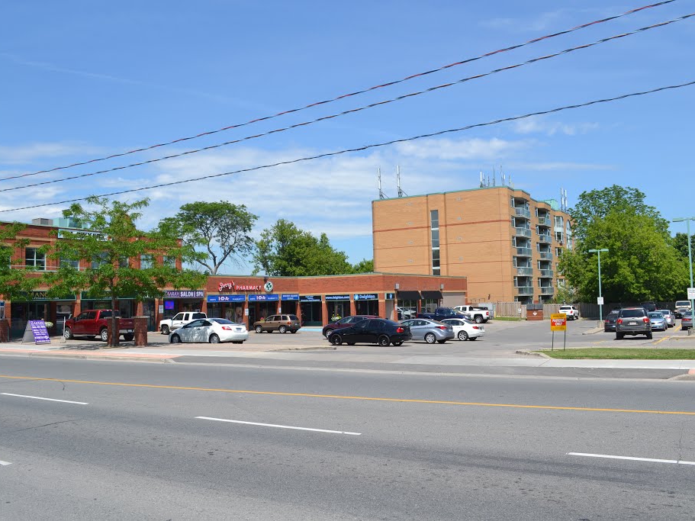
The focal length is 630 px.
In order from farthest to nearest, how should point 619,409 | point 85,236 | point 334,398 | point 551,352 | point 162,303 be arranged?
1. point 162,303
2. point 85,236
3. point 551,352
4. point 334,398
5. point 619,409

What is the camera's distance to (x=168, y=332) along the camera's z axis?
155 ft

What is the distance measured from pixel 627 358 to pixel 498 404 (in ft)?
32.3

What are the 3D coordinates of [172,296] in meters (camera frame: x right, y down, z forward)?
(-14.54, 2.98, 52.50)

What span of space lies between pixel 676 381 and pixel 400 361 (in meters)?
9.13

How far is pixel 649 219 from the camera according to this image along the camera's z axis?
245ft

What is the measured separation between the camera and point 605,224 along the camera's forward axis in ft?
235

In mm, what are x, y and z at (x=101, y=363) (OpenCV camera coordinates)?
(-9331, 3915, 24104)

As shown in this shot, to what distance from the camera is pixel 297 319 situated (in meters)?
49.5

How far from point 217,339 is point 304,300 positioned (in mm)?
23576

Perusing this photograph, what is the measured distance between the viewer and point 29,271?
148ft

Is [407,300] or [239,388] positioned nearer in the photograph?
[239,388]

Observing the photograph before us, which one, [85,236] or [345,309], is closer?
[85,236]

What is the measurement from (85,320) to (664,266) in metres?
60.3

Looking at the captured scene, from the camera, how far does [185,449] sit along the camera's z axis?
29.0ft

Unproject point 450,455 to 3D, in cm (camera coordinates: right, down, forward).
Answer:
(133, 251, 812)

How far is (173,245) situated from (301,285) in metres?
26.0

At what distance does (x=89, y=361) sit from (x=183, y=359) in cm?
408

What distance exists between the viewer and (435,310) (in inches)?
2256

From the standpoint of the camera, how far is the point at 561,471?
717 cm

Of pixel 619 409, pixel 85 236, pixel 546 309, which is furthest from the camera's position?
pixel 546 309

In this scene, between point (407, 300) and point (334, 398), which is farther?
point (407, 300)

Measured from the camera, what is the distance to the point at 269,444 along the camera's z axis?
355 inches
